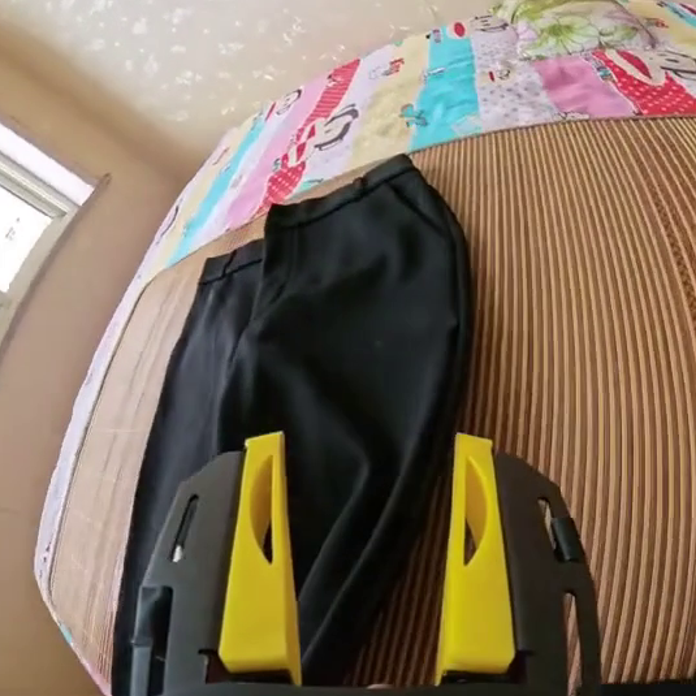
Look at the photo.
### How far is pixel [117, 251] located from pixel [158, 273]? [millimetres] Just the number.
670

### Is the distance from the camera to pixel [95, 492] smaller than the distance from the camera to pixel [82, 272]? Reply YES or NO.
YES.

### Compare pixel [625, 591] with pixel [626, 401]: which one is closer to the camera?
pixel [625, 591]

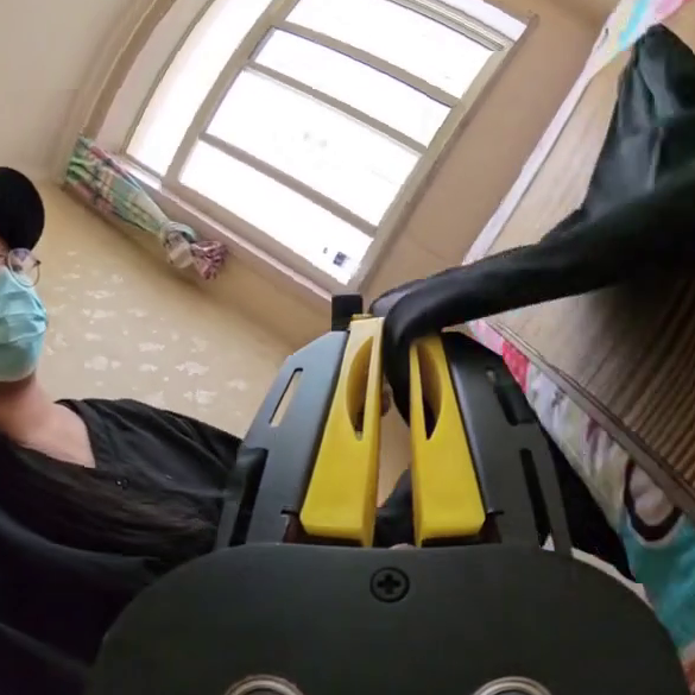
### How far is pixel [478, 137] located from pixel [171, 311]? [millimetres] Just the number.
1572

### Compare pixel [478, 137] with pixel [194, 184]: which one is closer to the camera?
pixel [478, 137]

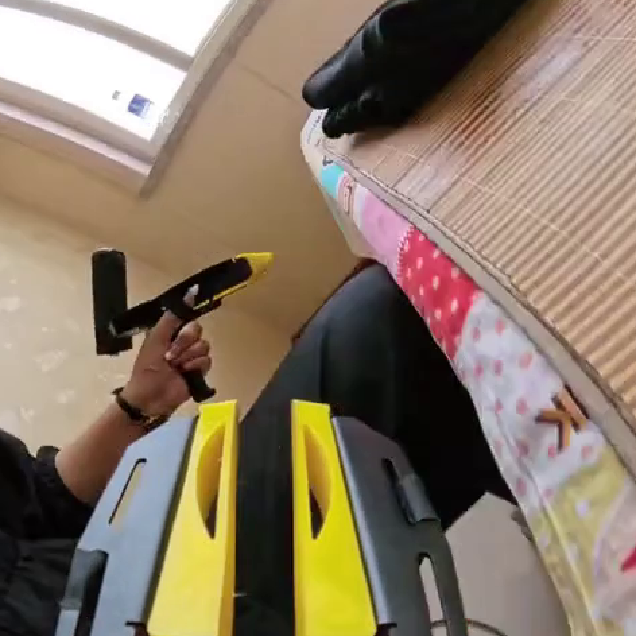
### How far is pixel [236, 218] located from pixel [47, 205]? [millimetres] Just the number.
674

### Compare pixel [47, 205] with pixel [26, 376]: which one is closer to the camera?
pixel [26, 376]

